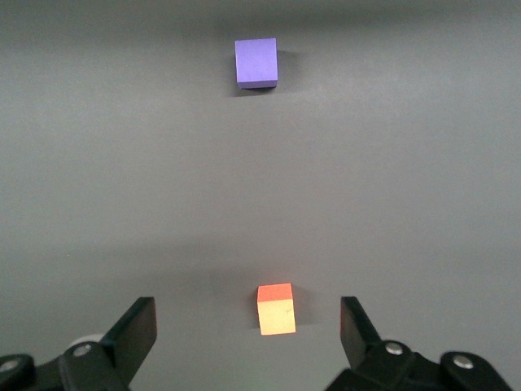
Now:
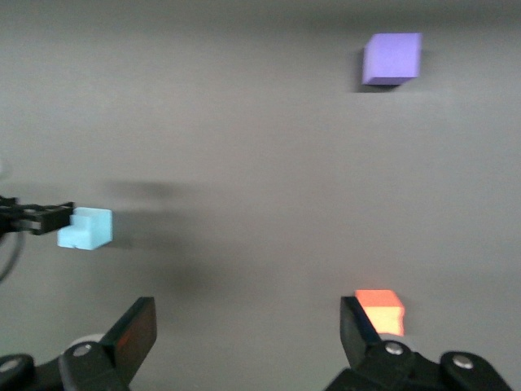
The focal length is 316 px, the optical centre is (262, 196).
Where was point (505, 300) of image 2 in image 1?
[395, 283]
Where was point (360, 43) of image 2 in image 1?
[233, 49]
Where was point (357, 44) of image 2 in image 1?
[231, 50]
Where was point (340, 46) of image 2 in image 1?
[214, 52]
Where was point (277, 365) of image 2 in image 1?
[192, 365]
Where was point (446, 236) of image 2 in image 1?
[335, 228]
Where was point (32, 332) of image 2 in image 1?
out of view
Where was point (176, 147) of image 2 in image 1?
[67, 161]
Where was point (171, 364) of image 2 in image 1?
hidden
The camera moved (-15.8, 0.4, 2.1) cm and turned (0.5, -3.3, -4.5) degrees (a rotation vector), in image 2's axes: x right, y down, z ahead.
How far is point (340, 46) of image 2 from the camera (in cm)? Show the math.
In image 1: (214, 52)
Lens distortion: small
Corrected for the turn = (214, 52) rotated by (-0.5, 3.3, 4.5) degrees = (244, 54)
Shift in x = 244 − 340 = -96 px
Pixels from centre = 244 − 262 = -18 px
Depth = (focal length × move right − pixels from centre × move ahead) ÷ shift = (316 × (-15.8) − (-18) × 2.1) ÷ (-96) = (-4992.8 − (-37.8)) ÷ (-96) = -4955 ÷ (-96) = 51.6 cm
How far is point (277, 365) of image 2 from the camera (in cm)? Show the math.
In image 1: (192, 365)
Lens distortion: small
Corrected for the turn = (192, 365) rotated by (-0.5, 3.3, 4.5) degrees = (198, 361)
Shift in x = 198 − 277 = -79 px
Pixels from centre = 198 − 262 = -64 px
Depth = (focal length × move right − pixels from centre × move ahead) ÷ shift = (316 × (-15.8) − (-64) × 2.1) ÷ (-79) = (-4992.8 − (-134.4)) ÷ (-79) = -4858.4 ÷ (-79) = 61.5 cm
